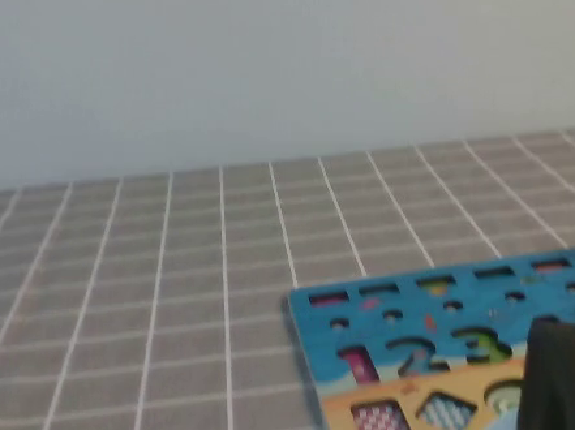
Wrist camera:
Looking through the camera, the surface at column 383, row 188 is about 69.5 cm away.
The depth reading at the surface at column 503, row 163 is 72.2 cm.
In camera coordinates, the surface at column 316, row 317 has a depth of 48.9 cm.
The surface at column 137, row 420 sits 42.0 cm from the camera.
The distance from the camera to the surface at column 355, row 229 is 61.6 cm.
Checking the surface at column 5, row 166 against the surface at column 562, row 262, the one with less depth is the surface at column 562, row 262.
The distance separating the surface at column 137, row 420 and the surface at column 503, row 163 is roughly 43.8 cm.
